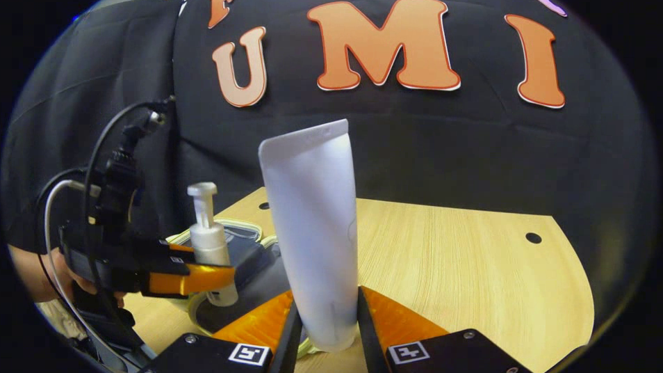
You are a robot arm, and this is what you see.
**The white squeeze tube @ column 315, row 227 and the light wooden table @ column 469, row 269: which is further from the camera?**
light wooden table

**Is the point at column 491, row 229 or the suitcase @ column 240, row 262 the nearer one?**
suitcase @ column 240, row 262

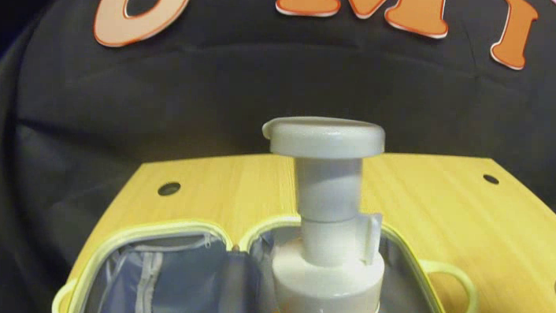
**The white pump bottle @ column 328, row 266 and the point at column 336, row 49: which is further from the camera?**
point at column 336, row 49

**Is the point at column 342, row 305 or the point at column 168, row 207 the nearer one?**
point at column 342, row 305

